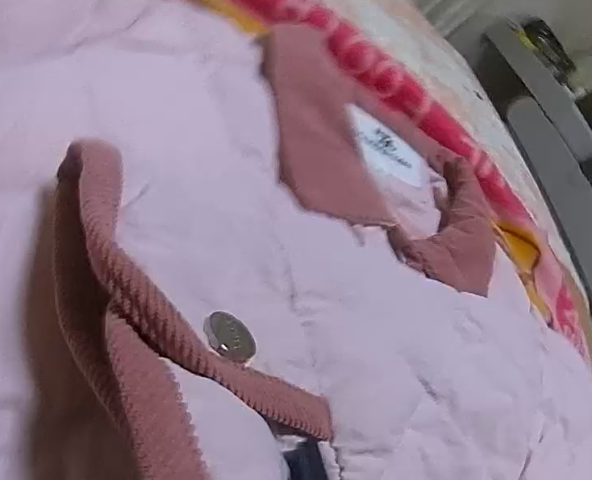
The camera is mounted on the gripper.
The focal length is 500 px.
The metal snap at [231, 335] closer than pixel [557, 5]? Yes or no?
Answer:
Yes
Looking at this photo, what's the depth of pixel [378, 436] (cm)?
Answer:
14.4 centimetres
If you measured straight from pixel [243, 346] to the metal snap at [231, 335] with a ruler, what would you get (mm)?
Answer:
4 millimetres
